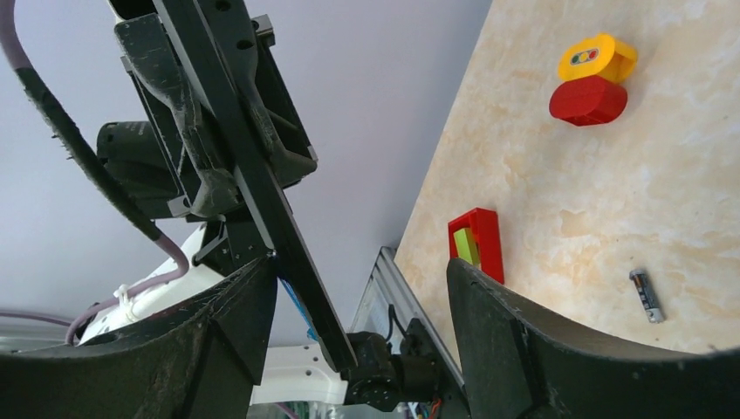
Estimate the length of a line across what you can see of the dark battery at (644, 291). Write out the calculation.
True span ≈ 4.3 cm
Opposite edges: (635, 269), (659, 322)
Span in the image = sqrt((659 - 635)^2 + (322 - 269)^2) = 58 px
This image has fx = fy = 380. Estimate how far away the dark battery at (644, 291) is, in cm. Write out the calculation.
Depth = focal length * true span / span in the image = 380 * 4.3 / 58 = 28.2 cm
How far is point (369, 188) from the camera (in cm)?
73.6
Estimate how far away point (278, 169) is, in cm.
15.1
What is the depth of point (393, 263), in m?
0.739
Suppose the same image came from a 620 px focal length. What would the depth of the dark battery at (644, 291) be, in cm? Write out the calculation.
Depth = focal length * true span / span in the image = 620 * 4.3 / 58 = 46.0 cm
